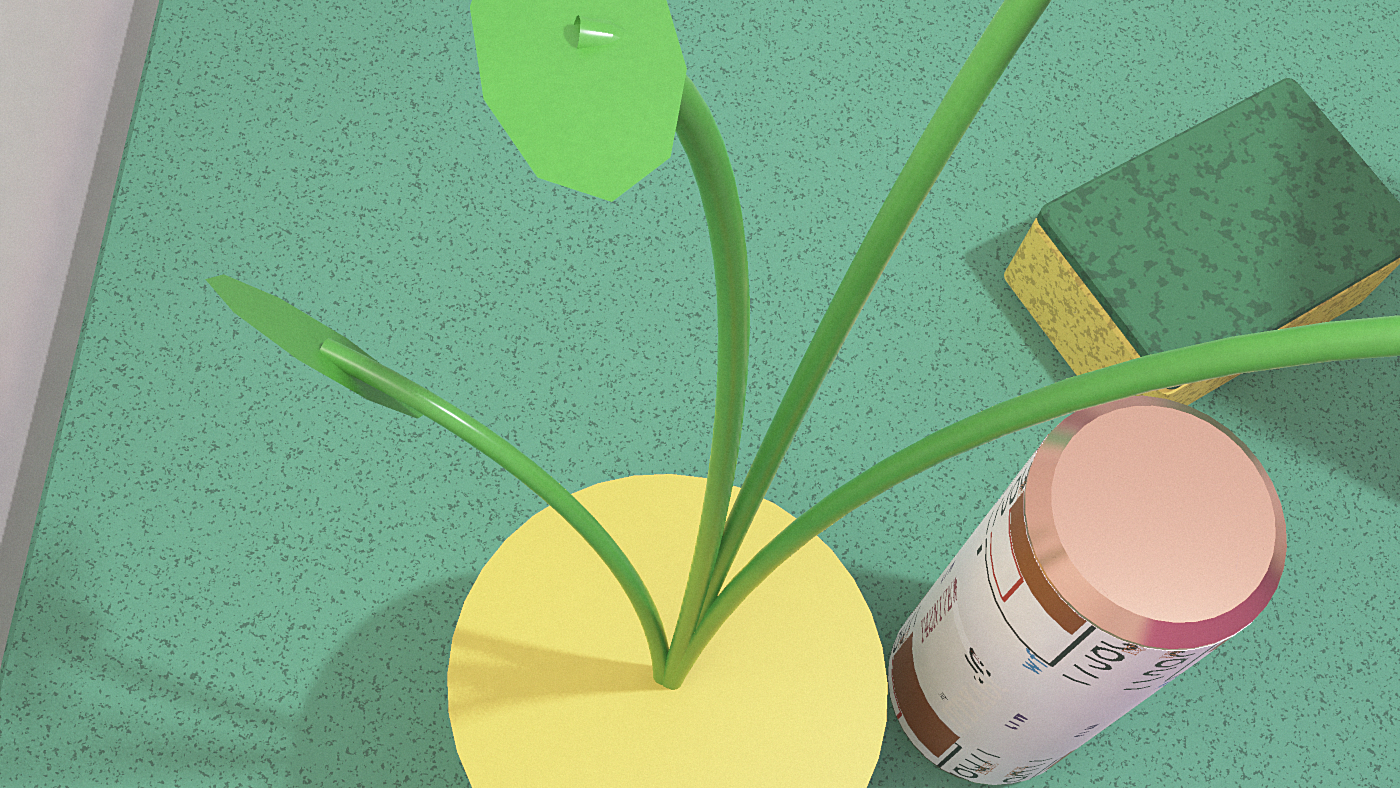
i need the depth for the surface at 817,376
roughly 23.0 centimeters
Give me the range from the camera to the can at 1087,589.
roughly 32.8 centimeters
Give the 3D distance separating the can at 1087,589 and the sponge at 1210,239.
roughly 18.1 centimeters
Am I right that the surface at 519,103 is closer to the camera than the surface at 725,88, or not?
yes
